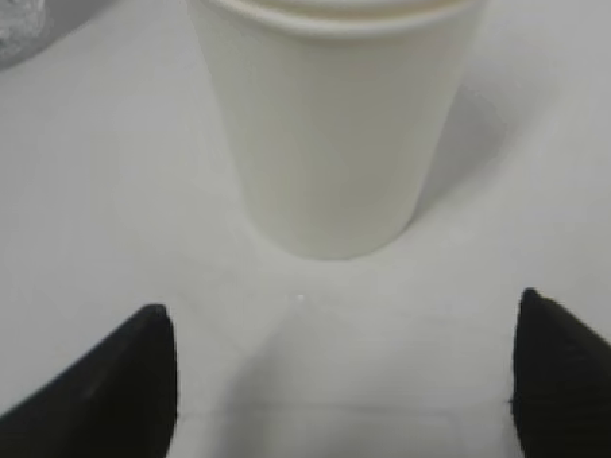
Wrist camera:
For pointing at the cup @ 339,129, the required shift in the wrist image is up.
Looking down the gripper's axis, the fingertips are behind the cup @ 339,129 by 0.039 m.
